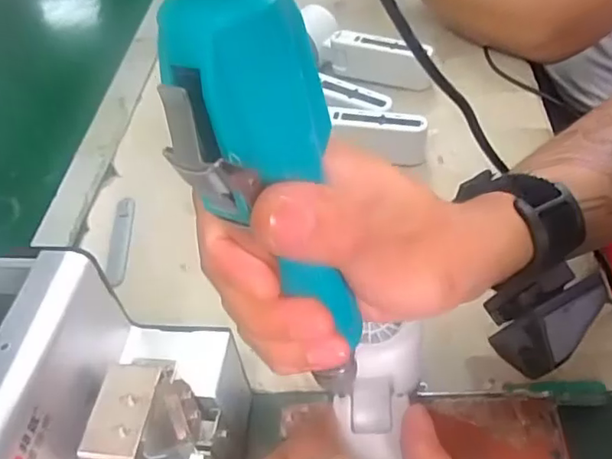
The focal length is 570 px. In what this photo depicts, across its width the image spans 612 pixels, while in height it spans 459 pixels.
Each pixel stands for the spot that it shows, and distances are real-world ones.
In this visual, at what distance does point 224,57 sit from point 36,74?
5.683 ft

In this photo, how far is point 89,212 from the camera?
1.590ft

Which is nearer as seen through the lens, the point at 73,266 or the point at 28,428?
the point at 28,428

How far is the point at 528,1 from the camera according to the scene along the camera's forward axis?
517 mm

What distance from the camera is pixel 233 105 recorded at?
0.147 metres

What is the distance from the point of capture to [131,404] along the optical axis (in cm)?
25.6

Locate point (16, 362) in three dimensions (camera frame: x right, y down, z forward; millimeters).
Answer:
(-116, 53, 227)

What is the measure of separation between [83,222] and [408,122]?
284 mm

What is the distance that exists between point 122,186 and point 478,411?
1.165 ft

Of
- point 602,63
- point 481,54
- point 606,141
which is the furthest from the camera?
point 602,63

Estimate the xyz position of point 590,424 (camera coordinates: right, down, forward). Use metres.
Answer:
(0.162, 0.111, 0.324)

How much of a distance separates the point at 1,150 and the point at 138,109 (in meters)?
1.471

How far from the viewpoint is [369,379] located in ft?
0.972

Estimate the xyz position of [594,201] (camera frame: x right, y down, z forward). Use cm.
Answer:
(14.1, -1.4, 27.9)

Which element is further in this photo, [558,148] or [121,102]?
[121,102]

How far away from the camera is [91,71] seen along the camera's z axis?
1737 millimetres

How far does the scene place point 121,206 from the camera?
0.492 meters

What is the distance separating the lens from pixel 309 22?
1.871ft

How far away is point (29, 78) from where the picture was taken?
1642mm

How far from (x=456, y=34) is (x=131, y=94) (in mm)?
356

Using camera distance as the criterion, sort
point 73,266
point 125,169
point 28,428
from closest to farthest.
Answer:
point 28,428 → point 73,266 → point 125,169

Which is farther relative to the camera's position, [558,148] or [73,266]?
[558,148]

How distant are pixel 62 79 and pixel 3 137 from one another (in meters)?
0.273
